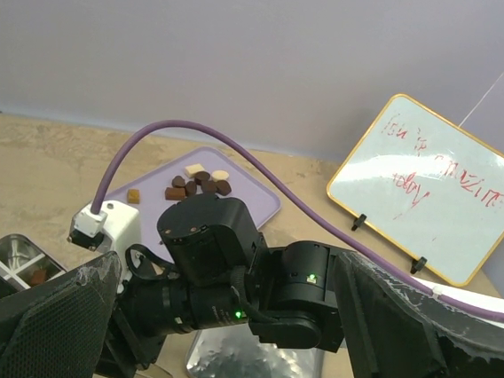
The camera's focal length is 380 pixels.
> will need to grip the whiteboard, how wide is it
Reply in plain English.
That'd be about 34.7 centimetres.
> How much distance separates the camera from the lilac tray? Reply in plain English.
I'd estimate 78.8 centimetres.
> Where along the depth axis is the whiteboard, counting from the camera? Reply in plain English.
Around 79.5 centimetres.
